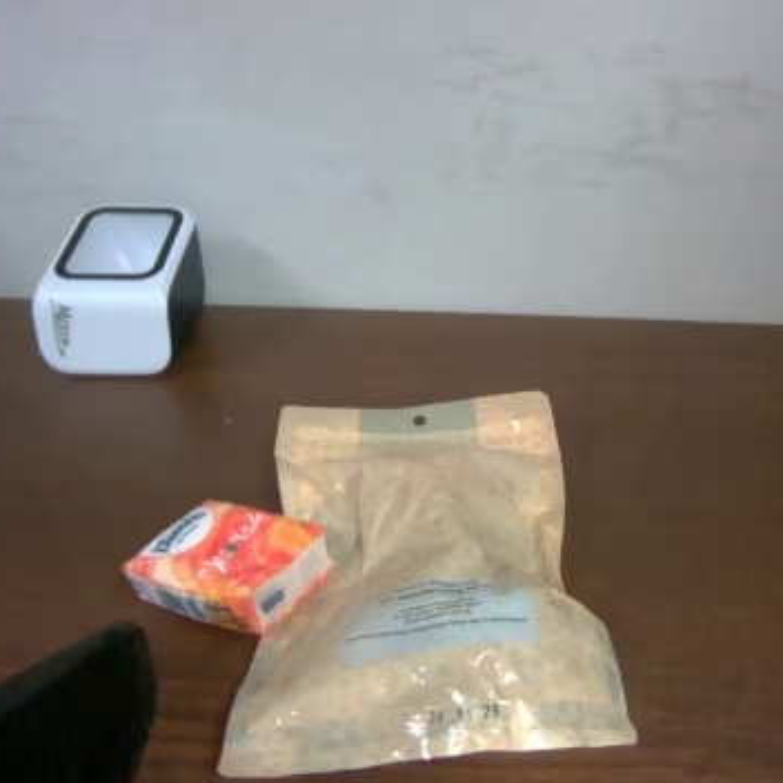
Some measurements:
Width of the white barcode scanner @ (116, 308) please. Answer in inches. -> ~4.6 in
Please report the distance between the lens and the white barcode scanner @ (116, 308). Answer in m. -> ~0.485 m
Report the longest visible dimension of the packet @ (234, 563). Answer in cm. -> ~7.6 cm
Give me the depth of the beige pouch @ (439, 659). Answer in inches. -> ~10.4 in
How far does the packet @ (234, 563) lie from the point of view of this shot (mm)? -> ~301 mm
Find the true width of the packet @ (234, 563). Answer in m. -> ~0.051 m
